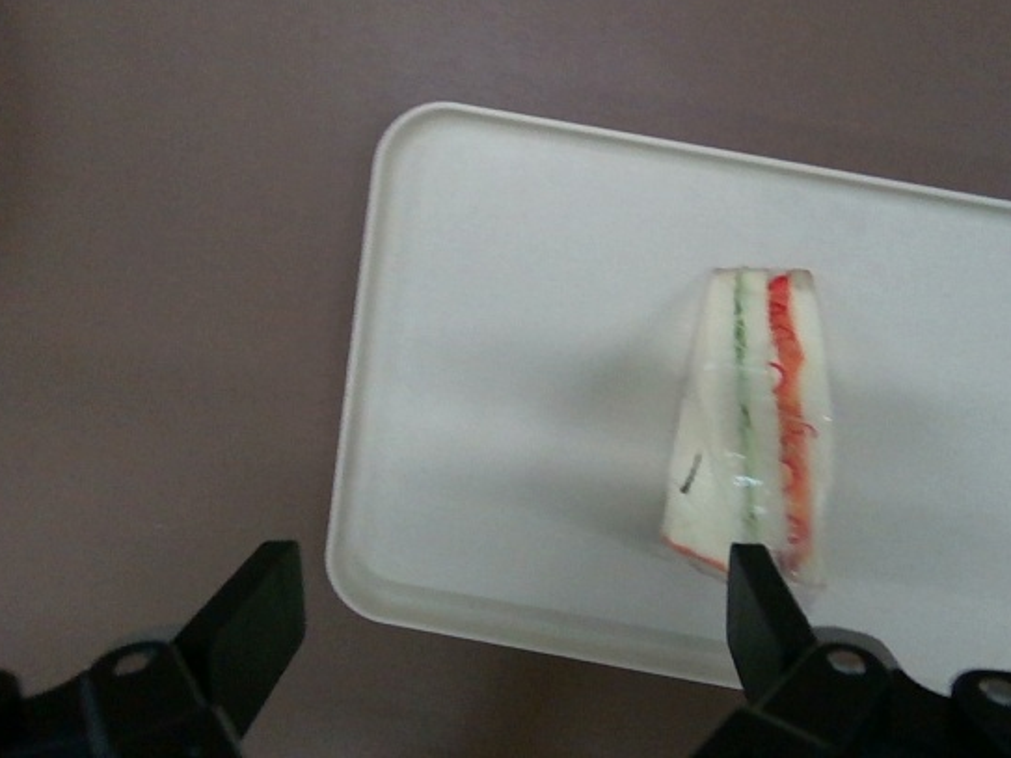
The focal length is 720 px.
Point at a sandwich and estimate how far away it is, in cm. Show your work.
Position in the image: (756, 425)
Endpoints: (677, 419), (833, 435)
Size in the image = √((833 − 677)² + (435 − 419)²) = 157 px
Physical size ≈ 7.5 cm
Distance = focal length × physical size / size in the image = 720 × 7.5 / 157 = 34.4 cm
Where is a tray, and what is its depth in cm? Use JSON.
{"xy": [479, 425], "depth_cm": 36.6}
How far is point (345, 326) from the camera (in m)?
0.36
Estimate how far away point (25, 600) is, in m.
0.40
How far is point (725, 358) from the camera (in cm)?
34.7
